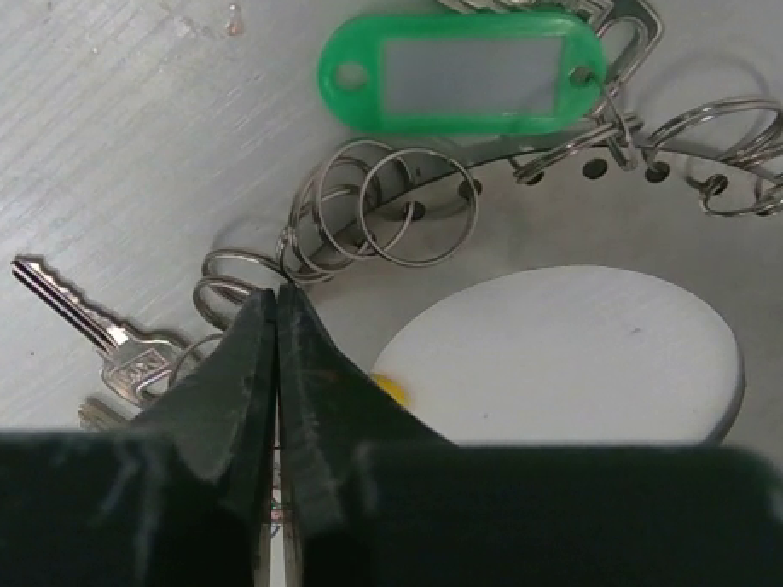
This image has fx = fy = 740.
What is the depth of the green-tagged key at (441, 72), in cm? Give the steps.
True size ≈ 5.0 cm
Edge pixels: (318, 72), (604, 72)
Size in pixels = 604 − 318 = 286 px
Depth = focal length × true size ÷ size in pixels = 740 × 5.0 ÷ 286 = 12.9 cm
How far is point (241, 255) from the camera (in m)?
0.16
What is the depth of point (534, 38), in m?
0.12
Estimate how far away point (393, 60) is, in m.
0.13
